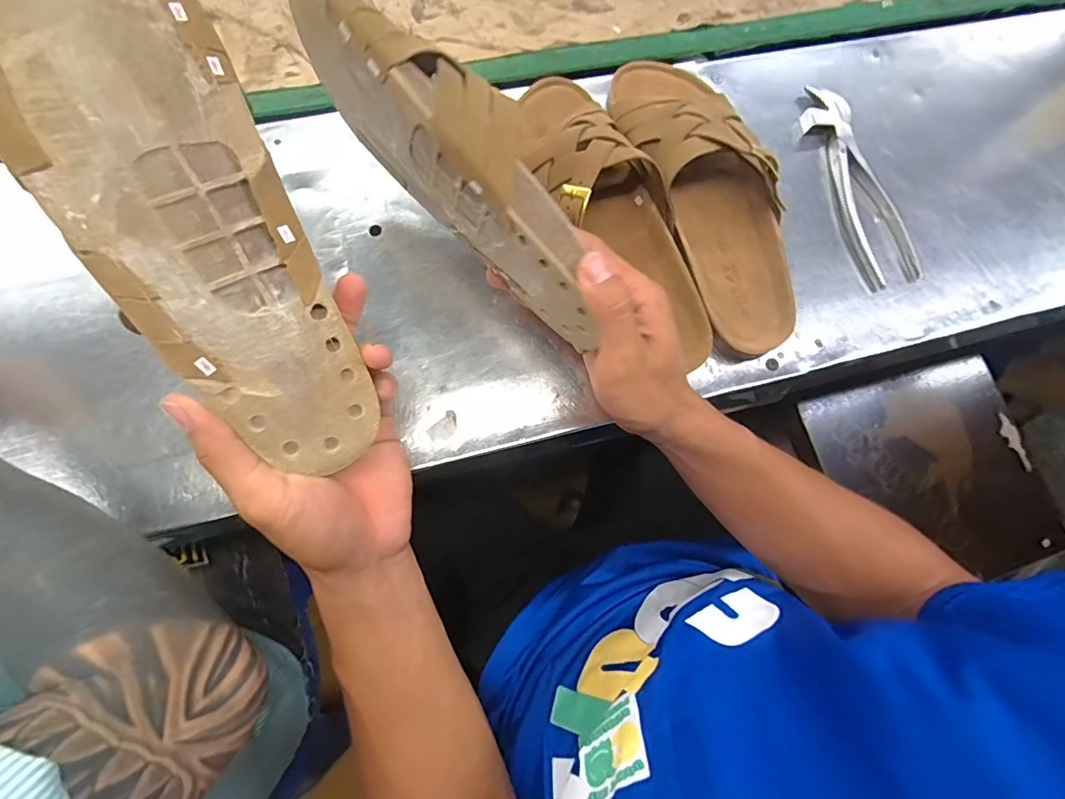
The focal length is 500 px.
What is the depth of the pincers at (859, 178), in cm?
44.2
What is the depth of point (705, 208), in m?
0.368
